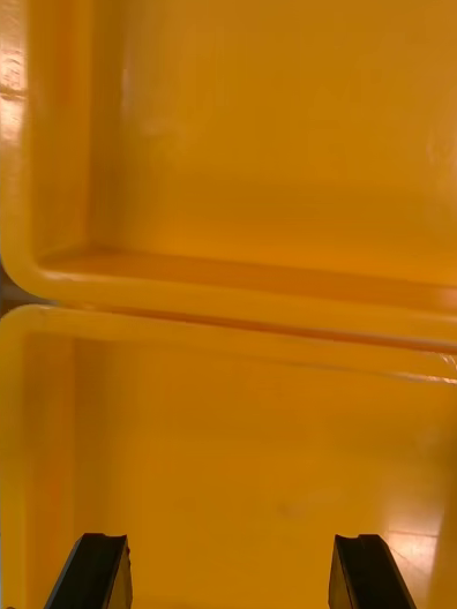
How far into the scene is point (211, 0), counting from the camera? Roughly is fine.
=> roughly 10 inches
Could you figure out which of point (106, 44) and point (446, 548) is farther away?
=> point (446, 548)
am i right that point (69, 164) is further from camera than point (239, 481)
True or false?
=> false
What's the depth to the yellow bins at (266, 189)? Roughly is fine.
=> roughly 11 inches
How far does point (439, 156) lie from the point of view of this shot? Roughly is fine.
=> roughly 10 inches
